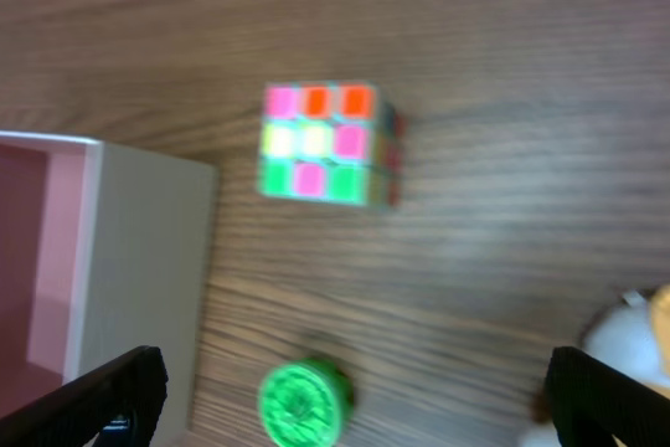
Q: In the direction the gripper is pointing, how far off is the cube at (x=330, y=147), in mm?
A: It's 115 millimeters.
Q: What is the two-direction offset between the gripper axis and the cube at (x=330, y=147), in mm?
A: Shift 10 millimeters to the left and 24 millimeters up.
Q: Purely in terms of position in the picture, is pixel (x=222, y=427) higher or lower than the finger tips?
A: In the picture, pixel (x=222, y=427) appears lower than the finger tips.
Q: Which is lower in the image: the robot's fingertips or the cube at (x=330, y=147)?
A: In the image, the robot's fingertips appear lower than the cube at (x=330, y=147).
